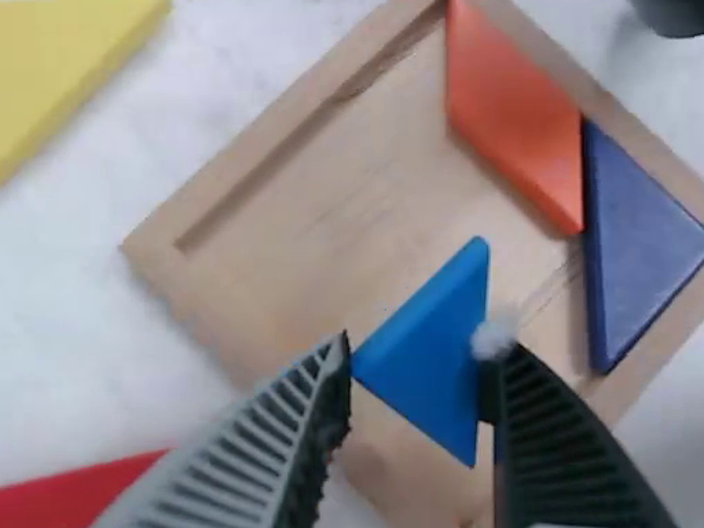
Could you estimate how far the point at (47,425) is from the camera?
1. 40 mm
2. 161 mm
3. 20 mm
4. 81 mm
2. 161 mm
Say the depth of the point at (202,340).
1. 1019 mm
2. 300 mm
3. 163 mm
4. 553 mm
3. 163 mm
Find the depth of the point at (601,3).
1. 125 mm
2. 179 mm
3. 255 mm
2. 179 mm
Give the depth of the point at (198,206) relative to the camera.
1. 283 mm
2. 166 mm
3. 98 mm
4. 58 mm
2. 166 mm
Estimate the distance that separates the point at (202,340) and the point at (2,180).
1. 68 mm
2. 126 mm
1. 68 mm
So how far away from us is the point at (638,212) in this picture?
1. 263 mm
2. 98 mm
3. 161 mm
3. 161 mm
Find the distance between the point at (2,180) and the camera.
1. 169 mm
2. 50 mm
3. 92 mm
1. 169 mm
